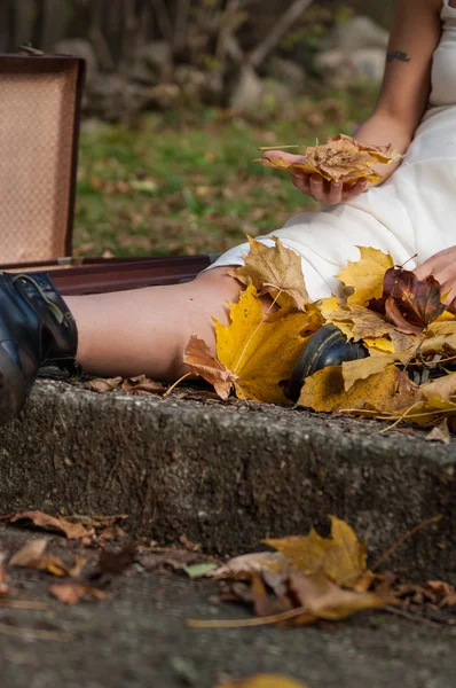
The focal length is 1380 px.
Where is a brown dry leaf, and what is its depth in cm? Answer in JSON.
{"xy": [337, 159], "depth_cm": 208.3}
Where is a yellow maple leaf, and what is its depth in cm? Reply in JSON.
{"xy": [260, 348], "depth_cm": 198.7}
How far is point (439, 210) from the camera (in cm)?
217.7
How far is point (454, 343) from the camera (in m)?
1.93
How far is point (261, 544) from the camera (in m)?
1.76
